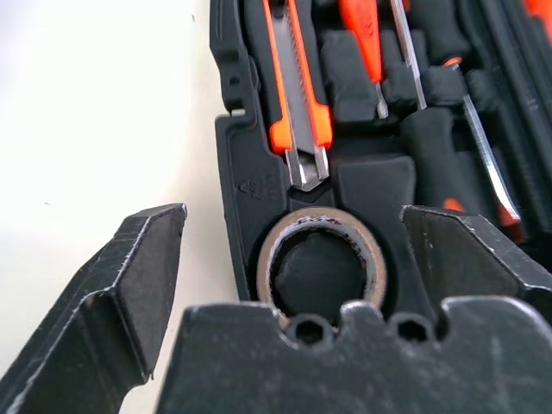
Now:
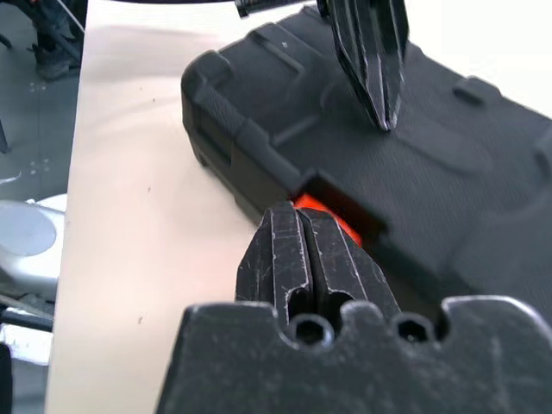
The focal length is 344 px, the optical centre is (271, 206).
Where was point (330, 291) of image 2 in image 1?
on the gripper
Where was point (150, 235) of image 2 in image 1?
[58, 138]
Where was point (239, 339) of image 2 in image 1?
on the gripper
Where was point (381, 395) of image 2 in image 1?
on the gripper
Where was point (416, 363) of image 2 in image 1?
on the gripper
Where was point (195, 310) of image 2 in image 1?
on the gripper
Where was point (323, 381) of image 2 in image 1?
on the gripper
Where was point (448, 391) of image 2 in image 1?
on the gripper
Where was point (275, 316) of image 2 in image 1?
on the gripper
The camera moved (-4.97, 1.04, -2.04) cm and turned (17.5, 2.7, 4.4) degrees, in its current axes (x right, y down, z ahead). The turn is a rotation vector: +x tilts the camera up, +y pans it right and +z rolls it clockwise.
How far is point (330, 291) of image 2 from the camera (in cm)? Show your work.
In image 1: it moves with the camera, so can't triangulate
Depth by eye ~ 6.1 cm
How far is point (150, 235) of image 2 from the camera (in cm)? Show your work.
In image 1: (58, 138)
Lens distortion: small
Corrected for the turn = (58, 138) rotated by (-17.5, -2.7, -4.4) degrees = (36, 261)
Parallax in x = 36 - 150 = -114 px
Pixels from centre = 36 - 271 = -235 px
Depth = (focal length * move right - pixels from centre * move ahead) / parallax = (344 * (-4.97) - (-235) * (-2.04)) / (-114) = (-1709.68 - 479.4) / (-114) = -2189.08 / (-114) = 19.2 cm
